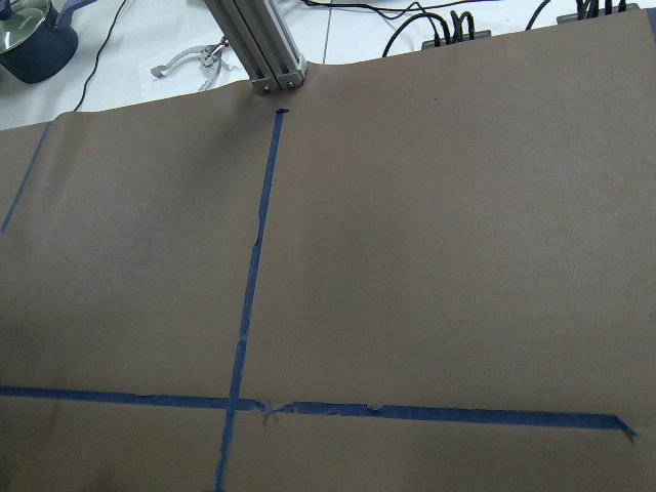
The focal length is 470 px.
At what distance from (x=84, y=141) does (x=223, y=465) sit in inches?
19.79

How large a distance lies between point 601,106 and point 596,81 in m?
0.031

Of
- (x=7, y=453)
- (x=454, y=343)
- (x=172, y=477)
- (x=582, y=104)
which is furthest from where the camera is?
(x=7, y=453)

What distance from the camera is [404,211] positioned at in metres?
0.461

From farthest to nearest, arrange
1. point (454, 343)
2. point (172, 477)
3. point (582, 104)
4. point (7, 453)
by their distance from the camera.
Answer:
point (7, 453) > point (582, 104) > point (172, 477) > point (454, 343)

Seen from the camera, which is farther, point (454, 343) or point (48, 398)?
point (48, 398)

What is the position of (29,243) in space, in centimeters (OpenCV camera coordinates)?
(-39.1, -0.1, 61.7)

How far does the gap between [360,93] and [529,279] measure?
285 mm

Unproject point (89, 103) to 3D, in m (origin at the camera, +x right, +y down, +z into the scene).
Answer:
(-0.455, -0.269, 0.900)

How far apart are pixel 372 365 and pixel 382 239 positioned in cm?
12.0

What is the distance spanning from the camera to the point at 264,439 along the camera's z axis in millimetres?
406

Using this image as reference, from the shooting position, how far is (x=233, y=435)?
0.416m

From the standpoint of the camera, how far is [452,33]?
2.140 feet

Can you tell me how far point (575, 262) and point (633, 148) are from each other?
0.123 meters

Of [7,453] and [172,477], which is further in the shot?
[7,453]

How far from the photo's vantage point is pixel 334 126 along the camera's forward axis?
53.8cm

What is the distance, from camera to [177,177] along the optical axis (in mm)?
582

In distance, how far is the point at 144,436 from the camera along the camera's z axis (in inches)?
17.44

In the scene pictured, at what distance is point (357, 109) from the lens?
53.8cm

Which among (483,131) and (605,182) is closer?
(605,182)

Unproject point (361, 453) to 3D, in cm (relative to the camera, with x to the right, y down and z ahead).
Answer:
(2.5, 16.6, 37.6)

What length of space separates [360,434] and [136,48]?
86.9 cm

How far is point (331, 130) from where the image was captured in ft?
1.758
